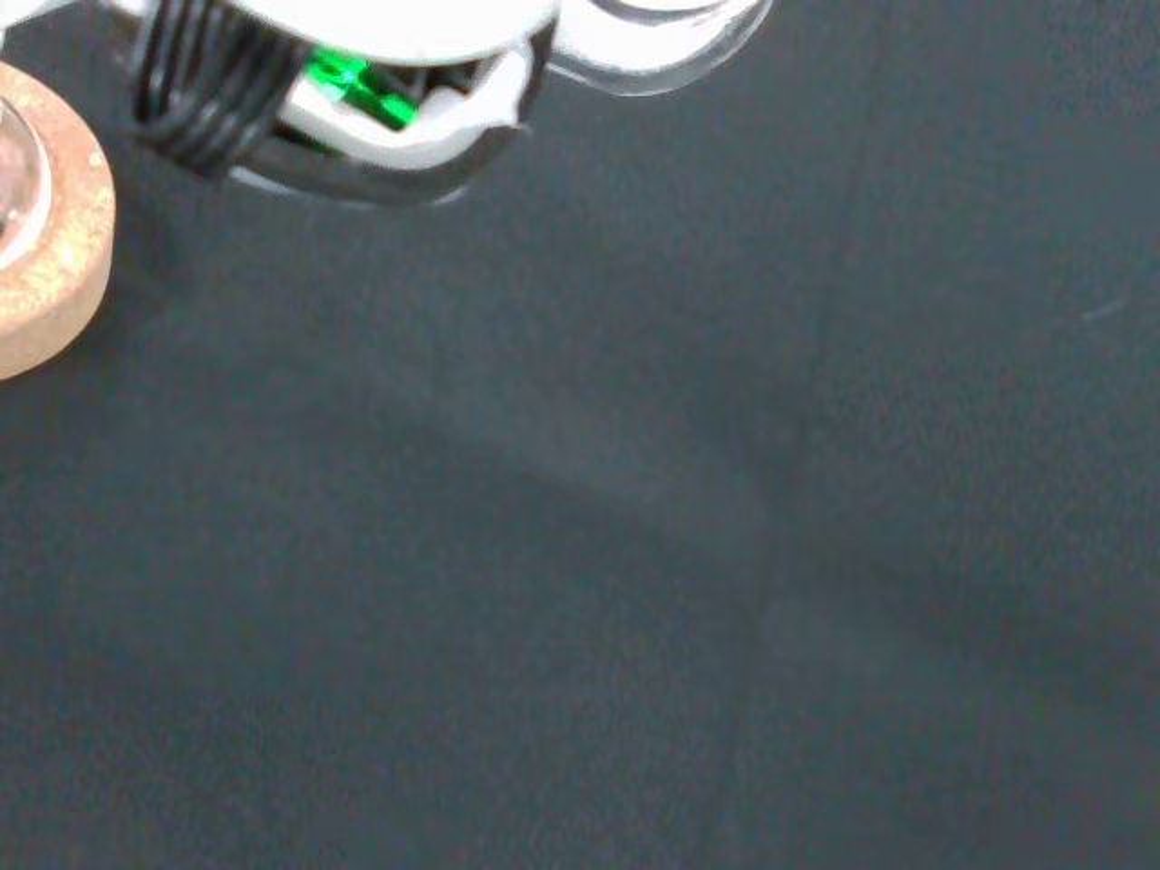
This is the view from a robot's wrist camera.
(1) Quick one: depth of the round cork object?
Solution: 264 mm.
